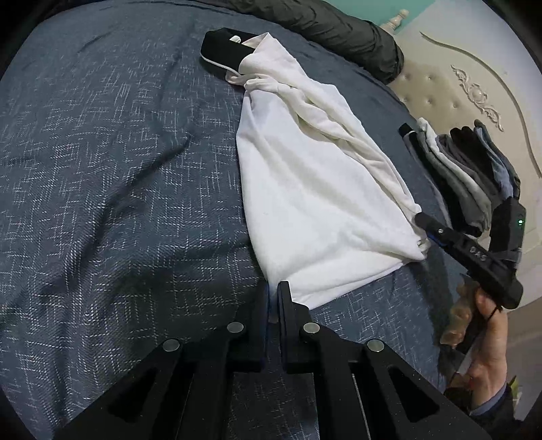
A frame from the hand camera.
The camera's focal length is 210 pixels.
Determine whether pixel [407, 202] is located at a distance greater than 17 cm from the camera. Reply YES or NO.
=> YES
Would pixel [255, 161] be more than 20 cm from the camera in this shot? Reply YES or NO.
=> NO
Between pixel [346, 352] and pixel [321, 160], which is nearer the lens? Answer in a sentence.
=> I'd say pixel [346, 352].
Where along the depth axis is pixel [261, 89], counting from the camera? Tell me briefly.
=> Maybe 17.3 cm.
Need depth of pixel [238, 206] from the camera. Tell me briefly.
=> 14.4 cm from the camera.
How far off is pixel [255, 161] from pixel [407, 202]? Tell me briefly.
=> Straight line: 20.0 cm.
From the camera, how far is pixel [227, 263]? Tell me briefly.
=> 12.5 cm or so.
